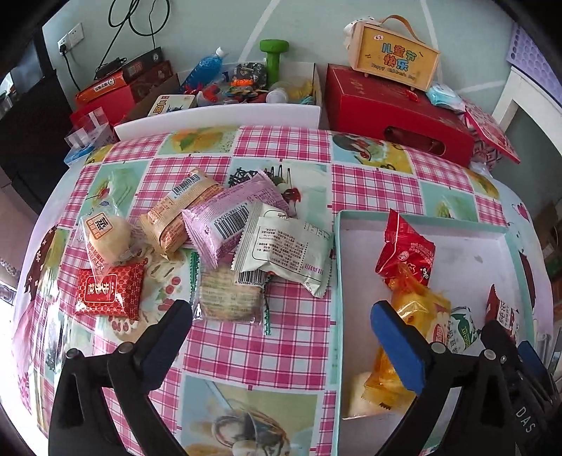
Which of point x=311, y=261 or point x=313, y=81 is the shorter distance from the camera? point x=311, y=261
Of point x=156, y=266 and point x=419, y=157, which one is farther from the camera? point x=419, y=157
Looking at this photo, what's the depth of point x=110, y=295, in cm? 17.0 cm
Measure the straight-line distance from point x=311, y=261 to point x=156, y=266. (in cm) 15.9 cm
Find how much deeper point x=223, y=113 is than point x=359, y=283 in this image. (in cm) 10.3 cm
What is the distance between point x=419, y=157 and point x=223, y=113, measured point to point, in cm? 31.5 cm
